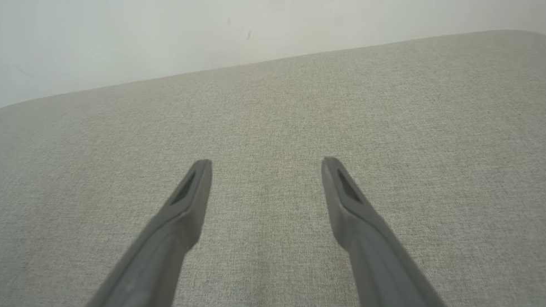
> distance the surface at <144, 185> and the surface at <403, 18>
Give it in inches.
approximately 21.7 inches
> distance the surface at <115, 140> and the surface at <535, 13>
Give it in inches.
approximately 29.4 inches
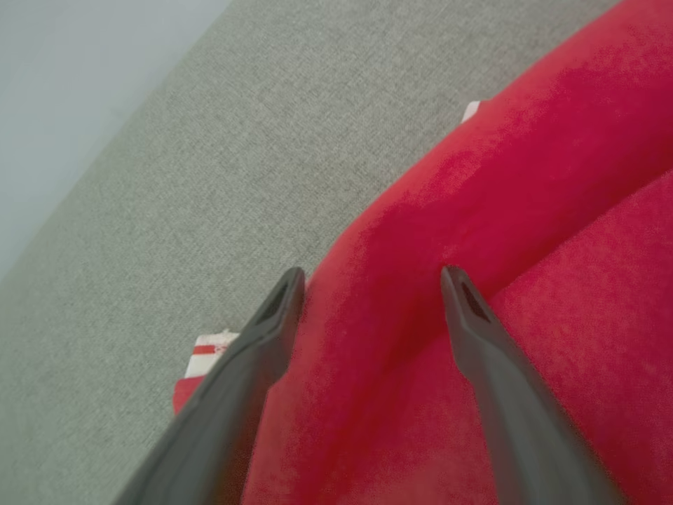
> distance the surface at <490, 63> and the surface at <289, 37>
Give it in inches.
approximately 3.9 inches
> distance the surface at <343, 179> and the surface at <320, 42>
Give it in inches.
approximately 3.0 inches
